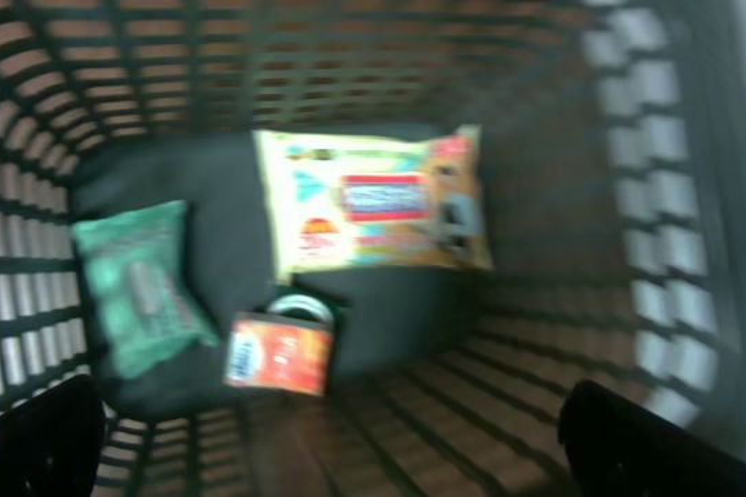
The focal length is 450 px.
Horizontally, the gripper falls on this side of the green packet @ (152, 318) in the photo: right
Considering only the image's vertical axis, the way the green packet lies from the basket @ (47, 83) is down.
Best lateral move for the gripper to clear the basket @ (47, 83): right.
